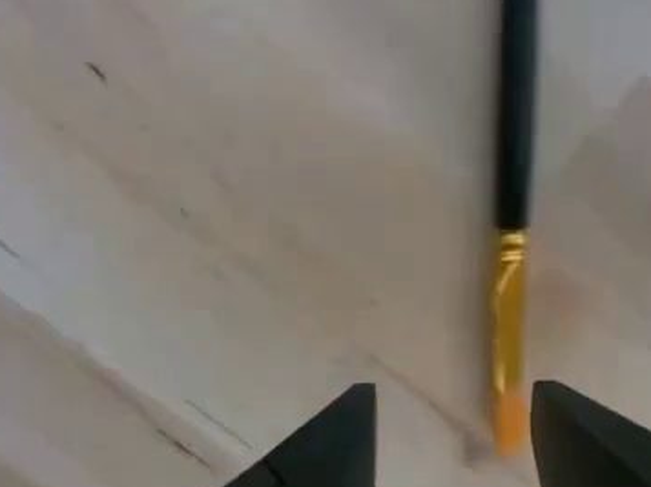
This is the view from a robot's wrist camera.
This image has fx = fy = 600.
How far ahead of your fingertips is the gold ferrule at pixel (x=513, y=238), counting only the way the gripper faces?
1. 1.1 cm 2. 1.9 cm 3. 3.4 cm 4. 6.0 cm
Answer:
3.
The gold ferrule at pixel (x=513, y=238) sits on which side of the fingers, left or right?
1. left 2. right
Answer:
2.
